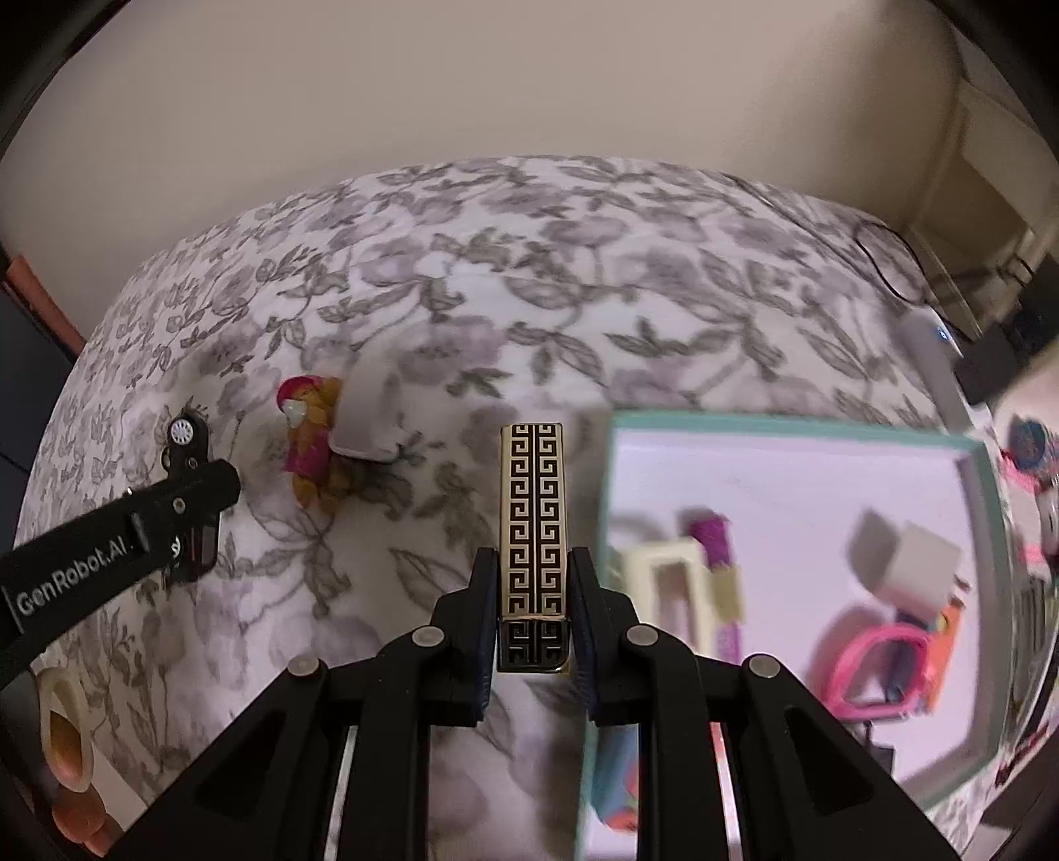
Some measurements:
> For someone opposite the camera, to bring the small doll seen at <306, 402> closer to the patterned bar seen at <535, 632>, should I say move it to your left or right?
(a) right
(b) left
(b)
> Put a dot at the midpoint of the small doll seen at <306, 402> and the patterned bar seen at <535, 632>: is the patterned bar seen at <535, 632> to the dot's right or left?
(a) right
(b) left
(a)
